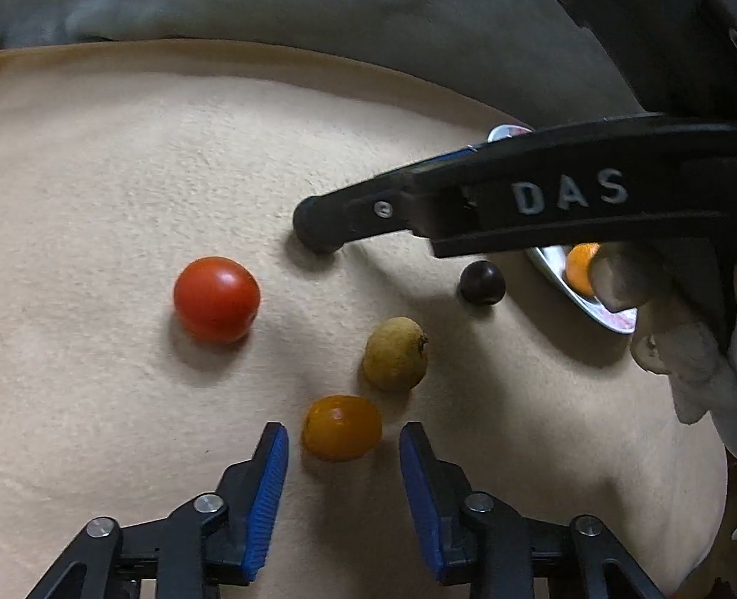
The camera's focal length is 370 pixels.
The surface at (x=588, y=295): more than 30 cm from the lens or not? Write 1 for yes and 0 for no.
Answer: 0
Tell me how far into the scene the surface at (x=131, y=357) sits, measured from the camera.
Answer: 11.8 cm.
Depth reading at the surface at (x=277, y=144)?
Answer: 19.3 cm.
